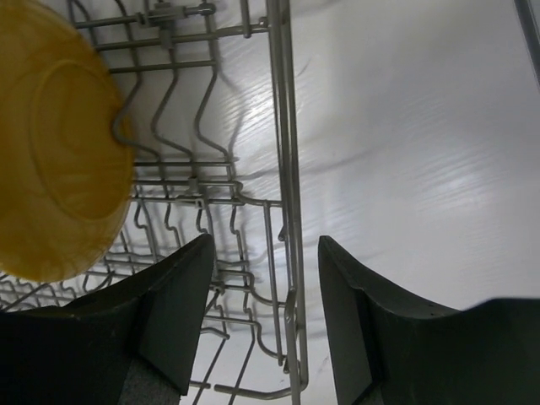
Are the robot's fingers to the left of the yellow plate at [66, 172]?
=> nope
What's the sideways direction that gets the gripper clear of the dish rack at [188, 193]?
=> right
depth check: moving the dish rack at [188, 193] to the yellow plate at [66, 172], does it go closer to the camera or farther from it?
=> closer
